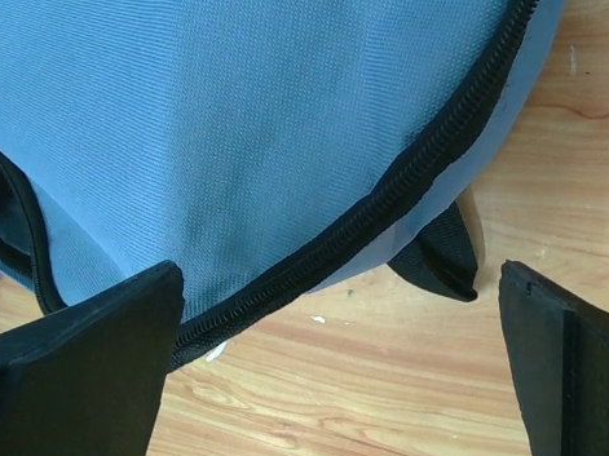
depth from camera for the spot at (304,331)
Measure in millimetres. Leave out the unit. 308
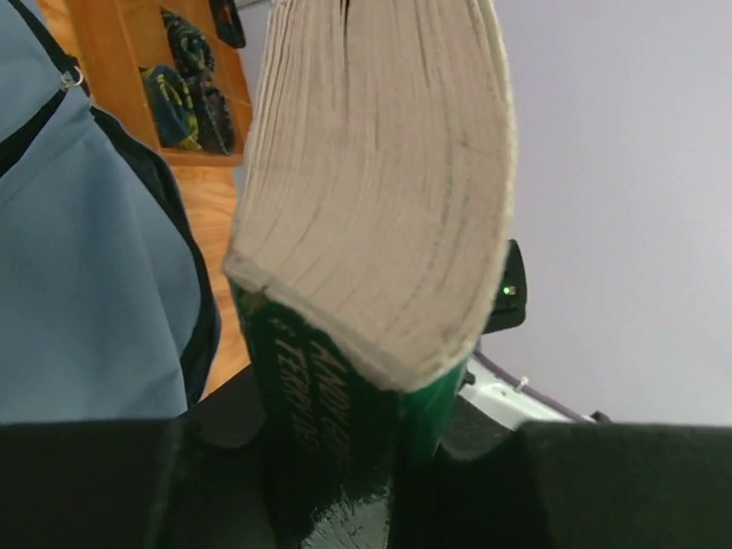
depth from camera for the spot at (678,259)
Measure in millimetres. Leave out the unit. 754
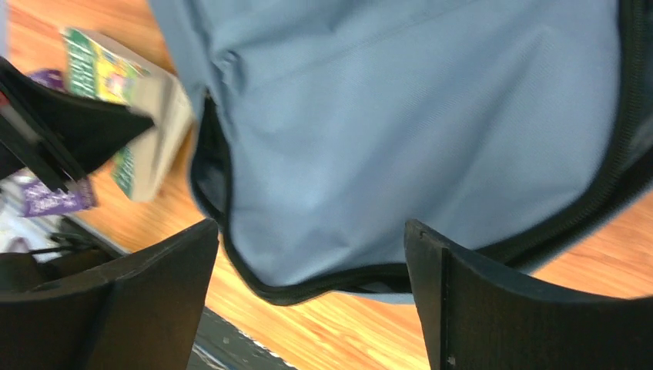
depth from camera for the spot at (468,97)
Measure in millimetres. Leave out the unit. 181
